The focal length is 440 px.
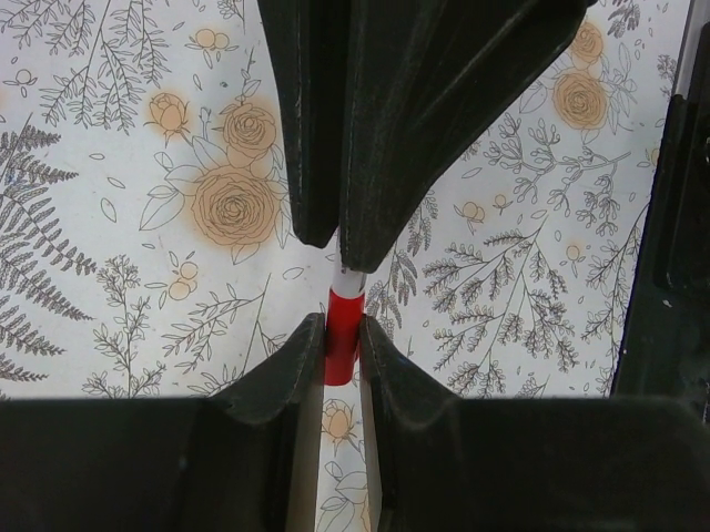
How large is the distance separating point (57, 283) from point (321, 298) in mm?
121

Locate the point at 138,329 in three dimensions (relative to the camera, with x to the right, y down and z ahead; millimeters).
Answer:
(-96, 28, 199)

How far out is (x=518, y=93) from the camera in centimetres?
10.0

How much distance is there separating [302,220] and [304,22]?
1.73 inches

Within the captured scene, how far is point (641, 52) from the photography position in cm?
28.4

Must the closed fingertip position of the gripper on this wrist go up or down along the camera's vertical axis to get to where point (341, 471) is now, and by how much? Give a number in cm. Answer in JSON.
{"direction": "down", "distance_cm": 8.1}

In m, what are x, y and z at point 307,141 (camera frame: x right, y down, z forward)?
(-0.008, -0.028, 0.094)

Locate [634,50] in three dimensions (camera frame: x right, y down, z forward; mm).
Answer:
(189, -144, 282)

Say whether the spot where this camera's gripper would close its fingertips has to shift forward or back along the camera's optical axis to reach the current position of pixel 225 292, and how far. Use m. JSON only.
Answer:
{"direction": "forward", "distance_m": 0.060}

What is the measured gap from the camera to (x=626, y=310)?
0.853 ft

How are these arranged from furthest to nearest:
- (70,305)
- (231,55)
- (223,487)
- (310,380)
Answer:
(231,55) → (70,305) → (310,380) → (223,487)

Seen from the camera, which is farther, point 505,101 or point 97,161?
point 97,161

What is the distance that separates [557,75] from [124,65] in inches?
9.69

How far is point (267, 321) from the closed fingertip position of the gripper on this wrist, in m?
0.074

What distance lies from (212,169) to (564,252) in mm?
202

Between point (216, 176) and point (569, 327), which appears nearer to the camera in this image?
point (216, 176)

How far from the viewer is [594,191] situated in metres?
0.264

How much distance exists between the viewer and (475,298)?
23.8cm

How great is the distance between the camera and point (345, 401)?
21.7 centimetres

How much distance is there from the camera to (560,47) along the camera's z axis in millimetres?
97

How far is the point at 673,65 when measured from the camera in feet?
0.947

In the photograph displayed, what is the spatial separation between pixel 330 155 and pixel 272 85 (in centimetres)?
14.8

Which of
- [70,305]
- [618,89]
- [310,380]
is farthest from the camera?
[618,89]

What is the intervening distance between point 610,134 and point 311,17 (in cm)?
26.2

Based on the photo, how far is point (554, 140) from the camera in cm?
26.1

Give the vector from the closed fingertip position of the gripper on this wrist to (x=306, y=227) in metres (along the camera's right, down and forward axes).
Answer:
(-0.009, -0.029, -0.040)

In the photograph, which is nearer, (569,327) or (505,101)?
(505,101)
